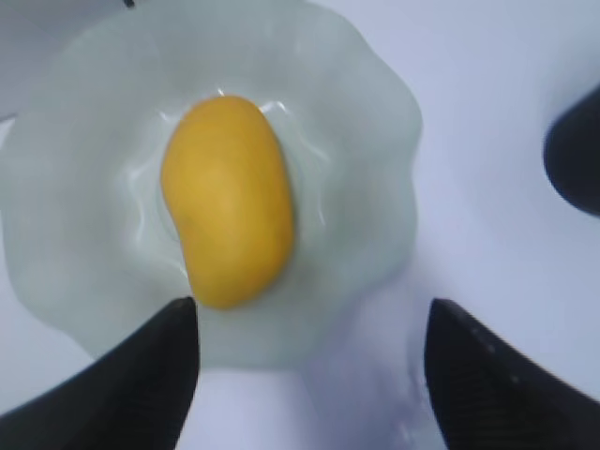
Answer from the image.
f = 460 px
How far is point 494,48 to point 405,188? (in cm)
12.9
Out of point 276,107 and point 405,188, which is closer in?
point 405,188
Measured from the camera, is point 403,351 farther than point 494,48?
no
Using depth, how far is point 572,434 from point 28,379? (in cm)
27.6
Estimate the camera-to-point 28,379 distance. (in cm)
25.6
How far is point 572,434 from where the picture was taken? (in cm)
6.4
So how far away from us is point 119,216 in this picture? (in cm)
26.3
